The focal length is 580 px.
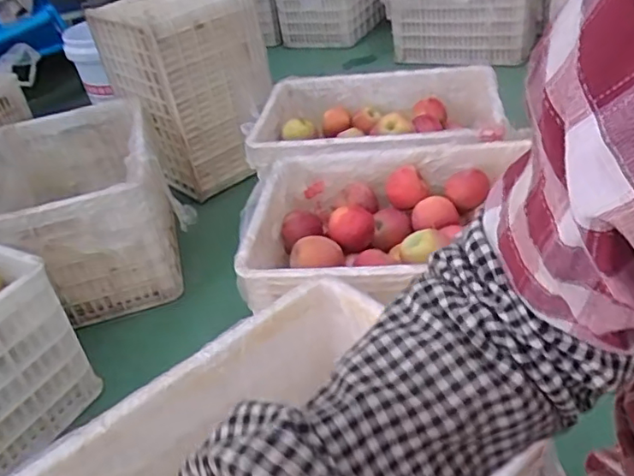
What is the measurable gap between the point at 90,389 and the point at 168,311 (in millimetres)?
242

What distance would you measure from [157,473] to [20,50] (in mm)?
1500

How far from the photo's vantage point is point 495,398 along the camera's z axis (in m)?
0.300

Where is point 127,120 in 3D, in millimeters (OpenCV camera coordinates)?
(-458, -284, 1415)

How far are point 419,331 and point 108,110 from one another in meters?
1.257

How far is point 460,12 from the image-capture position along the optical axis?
2.014 metres

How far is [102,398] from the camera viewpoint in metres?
1.048

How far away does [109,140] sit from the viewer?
1.449 metres

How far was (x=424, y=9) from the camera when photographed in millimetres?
2059

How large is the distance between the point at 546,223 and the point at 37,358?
0.884 metres

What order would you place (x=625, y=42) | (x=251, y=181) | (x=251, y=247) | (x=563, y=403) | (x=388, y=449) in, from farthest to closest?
(x=251, y=181) → (x=251, y=247) → (x=563, y=403) → (x=388, y=449) → (x=625, y=42)

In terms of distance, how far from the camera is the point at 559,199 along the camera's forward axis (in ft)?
0.774

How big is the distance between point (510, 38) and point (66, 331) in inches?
68.58

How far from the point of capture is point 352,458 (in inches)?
10.92

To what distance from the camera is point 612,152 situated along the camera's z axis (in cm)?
18.2

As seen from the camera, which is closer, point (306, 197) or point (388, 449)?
point (388, 449)

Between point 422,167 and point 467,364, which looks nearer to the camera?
point 467,364

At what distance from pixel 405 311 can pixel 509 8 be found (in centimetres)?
192.0

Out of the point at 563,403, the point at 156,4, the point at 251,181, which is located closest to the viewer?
the point at 563,403

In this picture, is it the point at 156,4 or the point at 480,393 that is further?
the point at 156,4

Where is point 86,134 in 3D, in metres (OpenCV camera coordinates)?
(-0.555, -0.249, 1.416)

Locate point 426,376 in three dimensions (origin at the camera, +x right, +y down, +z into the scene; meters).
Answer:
(0.057, 0.072, 0.303)

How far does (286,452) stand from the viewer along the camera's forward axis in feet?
0.817
